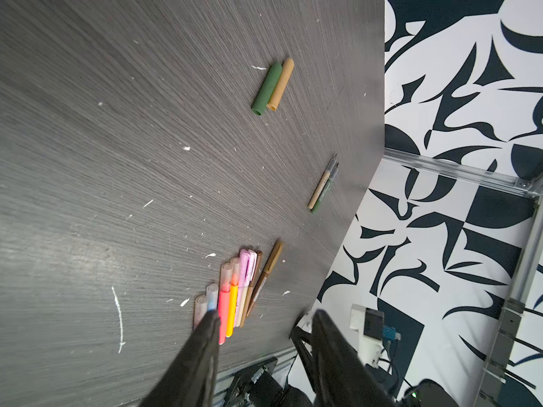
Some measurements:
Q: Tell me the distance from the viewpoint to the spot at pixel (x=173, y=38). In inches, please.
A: It's 6.6in away.
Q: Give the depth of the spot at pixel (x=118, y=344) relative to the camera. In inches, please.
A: I'd say 8.9in.
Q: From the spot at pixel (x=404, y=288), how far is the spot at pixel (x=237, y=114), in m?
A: Straight line: 0.767m.
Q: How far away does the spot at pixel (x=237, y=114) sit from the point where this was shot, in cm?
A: It's 24.3cm away.
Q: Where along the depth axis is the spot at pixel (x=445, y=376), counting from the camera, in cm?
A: Roughly 65.2cm.
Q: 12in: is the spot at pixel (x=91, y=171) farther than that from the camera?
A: no
